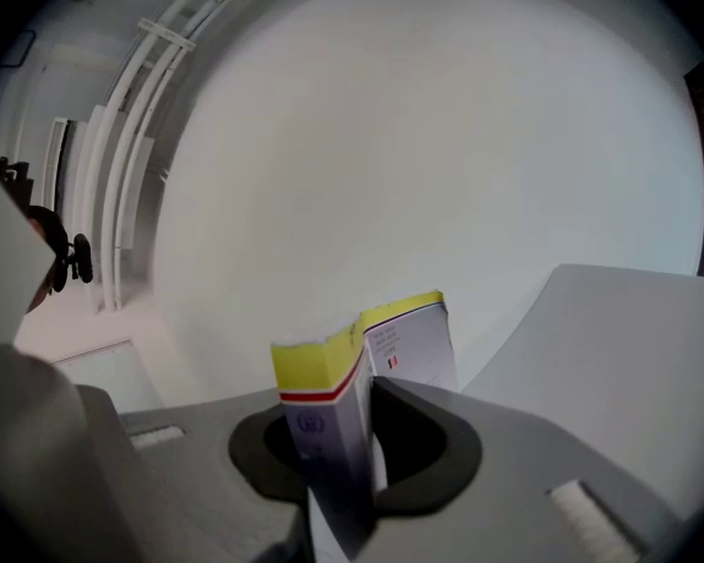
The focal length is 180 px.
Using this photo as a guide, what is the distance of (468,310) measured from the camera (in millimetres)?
372

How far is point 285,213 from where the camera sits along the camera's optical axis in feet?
1.280

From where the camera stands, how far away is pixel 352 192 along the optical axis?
0.387 meters

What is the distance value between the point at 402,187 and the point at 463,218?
6.05 inches

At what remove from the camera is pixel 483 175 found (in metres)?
0.334

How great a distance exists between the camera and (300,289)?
40.0cm

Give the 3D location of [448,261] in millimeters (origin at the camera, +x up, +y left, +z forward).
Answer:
(46, -214, 382)

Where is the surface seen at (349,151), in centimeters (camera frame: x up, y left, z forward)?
(29.8, 0.7, 37.6)

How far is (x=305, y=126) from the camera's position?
1.174 ft

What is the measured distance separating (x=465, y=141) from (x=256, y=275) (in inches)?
22.95

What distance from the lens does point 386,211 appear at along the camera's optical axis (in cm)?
39.3

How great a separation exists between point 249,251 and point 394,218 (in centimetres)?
33.7

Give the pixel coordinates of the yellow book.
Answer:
(329,384)

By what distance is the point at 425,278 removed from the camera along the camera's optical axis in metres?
0.400

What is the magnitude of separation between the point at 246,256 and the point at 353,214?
0.258 metres
